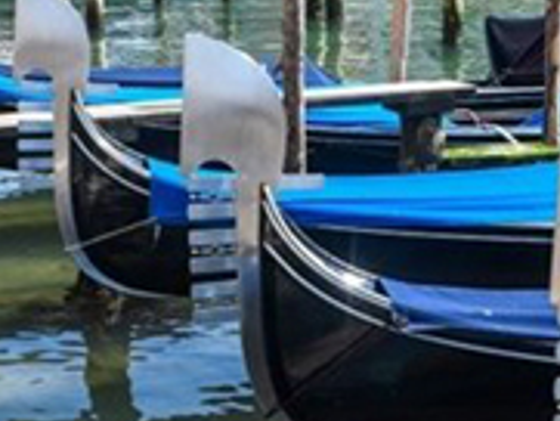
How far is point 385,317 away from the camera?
4.36 meters

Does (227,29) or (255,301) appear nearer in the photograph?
(255,301)

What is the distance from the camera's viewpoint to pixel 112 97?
866 centimetres

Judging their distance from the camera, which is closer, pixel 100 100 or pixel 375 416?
pixel 375 416

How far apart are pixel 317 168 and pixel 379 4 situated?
13.4 meters

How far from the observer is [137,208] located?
6.18 metres

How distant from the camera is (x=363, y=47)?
16644 millimetres

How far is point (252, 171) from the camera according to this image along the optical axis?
4.38 metres

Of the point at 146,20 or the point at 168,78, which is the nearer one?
the point at 168,78

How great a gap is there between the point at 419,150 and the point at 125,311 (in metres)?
2.09

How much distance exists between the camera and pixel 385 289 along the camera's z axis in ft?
14.7

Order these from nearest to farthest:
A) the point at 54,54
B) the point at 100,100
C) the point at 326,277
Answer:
the point at 326,277 < the point at 54,54 < the point at 100,100

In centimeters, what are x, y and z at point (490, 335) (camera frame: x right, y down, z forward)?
(66, 39, 431)

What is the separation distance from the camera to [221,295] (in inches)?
212

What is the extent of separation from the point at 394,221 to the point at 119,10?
1513 centimetres

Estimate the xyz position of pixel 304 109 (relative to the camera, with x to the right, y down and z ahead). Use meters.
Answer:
(0.13, -0.53, 7.32)

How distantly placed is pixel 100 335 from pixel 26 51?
138cm

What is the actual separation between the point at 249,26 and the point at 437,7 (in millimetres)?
3431

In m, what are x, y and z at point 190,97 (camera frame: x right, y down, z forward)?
(-0.29, -0.37, 4.53)

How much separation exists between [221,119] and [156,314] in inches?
97.8

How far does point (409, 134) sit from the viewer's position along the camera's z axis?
788 cm

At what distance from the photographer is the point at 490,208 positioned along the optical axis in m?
5.64

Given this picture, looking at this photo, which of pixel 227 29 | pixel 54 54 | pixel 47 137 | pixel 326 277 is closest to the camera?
pixel 326 277
